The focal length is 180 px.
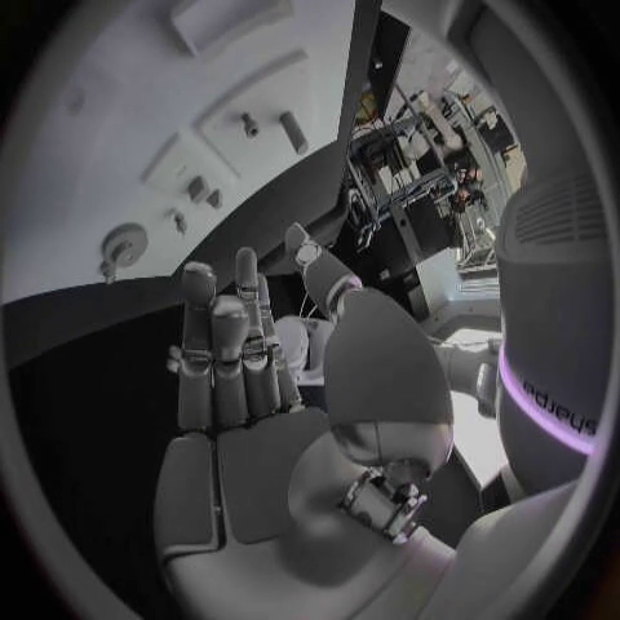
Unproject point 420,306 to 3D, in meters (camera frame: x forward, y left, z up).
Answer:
(2.729, -2.058, 0.038)

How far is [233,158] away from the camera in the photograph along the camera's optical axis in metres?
0.16

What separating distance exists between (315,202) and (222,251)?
0.29 m

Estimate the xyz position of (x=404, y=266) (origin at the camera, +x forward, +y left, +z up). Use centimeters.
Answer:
(101.9, -65.0, 22.4)

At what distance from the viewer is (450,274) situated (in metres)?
2.47

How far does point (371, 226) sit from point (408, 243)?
0.27 metres

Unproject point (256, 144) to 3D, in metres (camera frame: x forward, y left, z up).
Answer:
(0.164, 0.058, 0.155)

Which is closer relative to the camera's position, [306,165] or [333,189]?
[306,165]

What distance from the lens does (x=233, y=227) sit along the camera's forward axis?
0.33 metres

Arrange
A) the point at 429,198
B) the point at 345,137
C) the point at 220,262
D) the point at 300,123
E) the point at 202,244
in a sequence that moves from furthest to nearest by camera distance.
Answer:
the point at 429,198, the point at 220,262, the point at 202,244, the point at 345,137, the point at 300,123

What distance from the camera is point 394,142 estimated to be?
2.785ft

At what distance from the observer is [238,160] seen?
0.17m

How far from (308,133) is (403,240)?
1010mm

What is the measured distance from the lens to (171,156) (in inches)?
4.30

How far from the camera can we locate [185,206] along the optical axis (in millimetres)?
177

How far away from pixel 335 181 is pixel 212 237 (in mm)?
327

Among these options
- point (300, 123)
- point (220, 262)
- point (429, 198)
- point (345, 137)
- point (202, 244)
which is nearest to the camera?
point (300, 123)

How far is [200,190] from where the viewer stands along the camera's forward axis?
15.4cm

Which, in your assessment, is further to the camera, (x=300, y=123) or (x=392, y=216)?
(x=392, y=216)

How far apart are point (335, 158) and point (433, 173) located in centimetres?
100.5

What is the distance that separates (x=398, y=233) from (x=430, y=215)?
0.26m

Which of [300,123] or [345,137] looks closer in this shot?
[300,123]

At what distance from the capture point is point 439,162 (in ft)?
2.61
